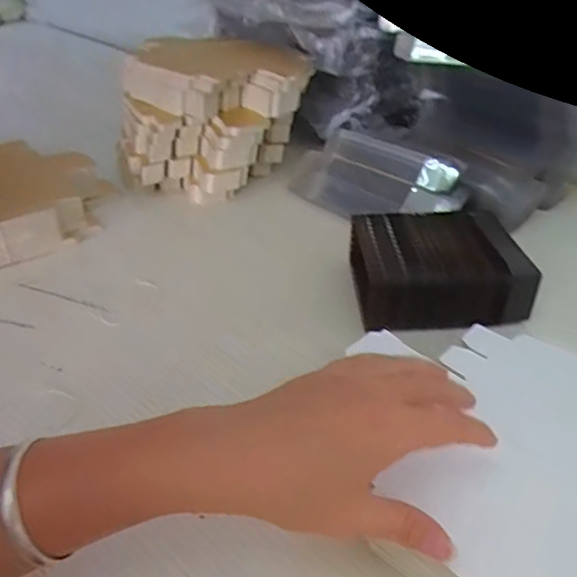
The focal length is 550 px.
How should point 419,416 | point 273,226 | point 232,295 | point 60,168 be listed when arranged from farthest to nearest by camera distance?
point 60,168 → point 273,226 → point 232,295 → point 419,416

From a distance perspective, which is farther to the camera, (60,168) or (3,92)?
(3,92)

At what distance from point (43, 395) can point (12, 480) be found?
18.3 cm

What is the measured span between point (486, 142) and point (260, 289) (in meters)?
0.334

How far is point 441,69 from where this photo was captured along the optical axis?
0.645m

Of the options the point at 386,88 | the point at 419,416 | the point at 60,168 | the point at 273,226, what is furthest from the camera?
the point at 386,88

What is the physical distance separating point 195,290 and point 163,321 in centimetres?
5.0

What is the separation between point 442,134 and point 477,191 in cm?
13.1

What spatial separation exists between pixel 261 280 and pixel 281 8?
35.6cm

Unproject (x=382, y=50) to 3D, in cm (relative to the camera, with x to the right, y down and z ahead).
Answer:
(11.6, -29.3, 67.9)

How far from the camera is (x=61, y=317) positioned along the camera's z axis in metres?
0.478

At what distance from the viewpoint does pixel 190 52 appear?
0.748m

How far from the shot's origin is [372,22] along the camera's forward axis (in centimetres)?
65.8

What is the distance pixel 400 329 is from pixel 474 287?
2.69 inches

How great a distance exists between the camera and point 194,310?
0.491m

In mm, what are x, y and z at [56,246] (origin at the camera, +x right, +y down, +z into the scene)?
(-241, -44, 574)

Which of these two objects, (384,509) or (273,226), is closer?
(384,509)

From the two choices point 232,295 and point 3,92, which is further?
point 3,92

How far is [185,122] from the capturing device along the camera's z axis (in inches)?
24.81

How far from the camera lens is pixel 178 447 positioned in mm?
235

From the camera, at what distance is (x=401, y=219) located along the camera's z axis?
0.501 m

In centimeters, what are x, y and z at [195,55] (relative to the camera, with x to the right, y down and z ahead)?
(-12.7, -31.8, 75.1)

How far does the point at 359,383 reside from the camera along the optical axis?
10.44 inches
